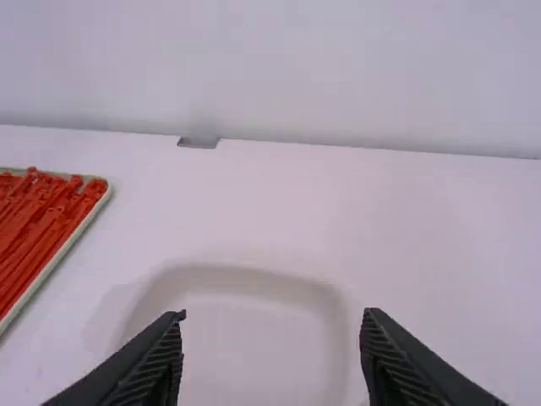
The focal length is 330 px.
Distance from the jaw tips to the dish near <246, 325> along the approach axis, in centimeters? 15.6 cm
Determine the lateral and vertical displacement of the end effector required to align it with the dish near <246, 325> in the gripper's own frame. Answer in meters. Left 0.025 m / down 0.158 m
